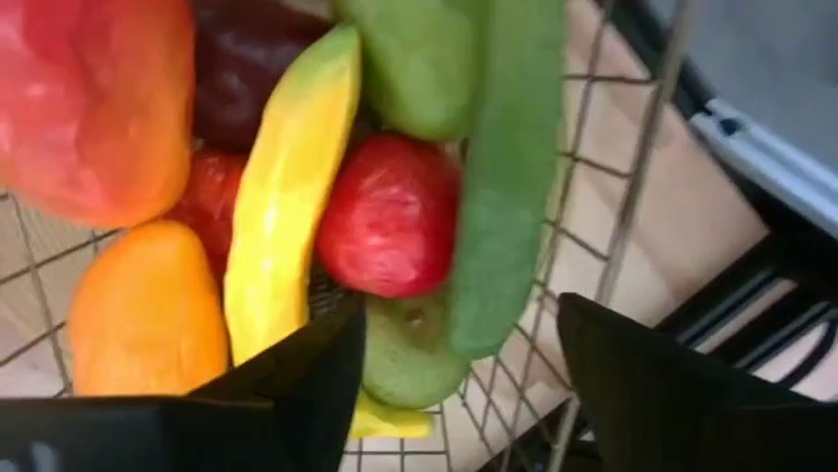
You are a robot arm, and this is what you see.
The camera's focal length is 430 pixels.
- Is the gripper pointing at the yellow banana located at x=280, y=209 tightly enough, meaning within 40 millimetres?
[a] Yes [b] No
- [b]
